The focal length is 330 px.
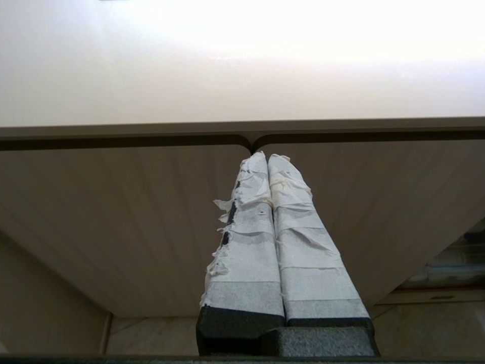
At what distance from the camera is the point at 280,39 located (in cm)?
45.1

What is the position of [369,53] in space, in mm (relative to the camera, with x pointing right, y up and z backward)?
(169, 170, -437)

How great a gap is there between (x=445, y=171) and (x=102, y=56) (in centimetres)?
48.8

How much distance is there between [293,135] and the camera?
0.40 meters

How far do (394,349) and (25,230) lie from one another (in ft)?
3.66

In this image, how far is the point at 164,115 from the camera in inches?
14.50

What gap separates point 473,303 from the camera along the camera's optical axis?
114.5 centimetres

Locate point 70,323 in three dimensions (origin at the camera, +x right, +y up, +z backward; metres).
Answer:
(-0.461, -0.381, -0.872)

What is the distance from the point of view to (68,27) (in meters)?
0.46

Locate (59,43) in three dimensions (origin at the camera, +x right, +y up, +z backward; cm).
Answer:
(-24.8, 18.7, -44.2)

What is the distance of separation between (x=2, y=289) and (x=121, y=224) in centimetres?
31.4

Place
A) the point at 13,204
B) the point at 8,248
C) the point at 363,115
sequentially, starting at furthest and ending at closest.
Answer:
the point at 8,248
the point at 13,204
the point at 363,115

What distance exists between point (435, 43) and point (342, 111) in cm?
20.5

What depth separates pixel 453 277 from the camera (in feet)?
3.31

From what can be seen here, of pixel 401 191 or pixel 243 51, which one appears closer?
pixel 243 51

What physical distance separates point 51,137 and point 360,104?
14.27 inches

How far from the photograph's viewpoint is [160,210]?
0.51 meters

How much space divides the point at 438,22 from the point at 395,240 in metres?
0.38

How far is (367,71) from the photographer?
416 millimetres

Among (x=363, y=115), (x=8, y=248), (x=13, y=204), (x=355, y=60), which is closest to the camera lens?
(x=363, y=115)

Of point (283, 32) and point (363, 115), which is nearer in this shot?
point (363, 115)

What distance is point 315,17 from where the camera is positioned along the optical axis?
0.48 meters
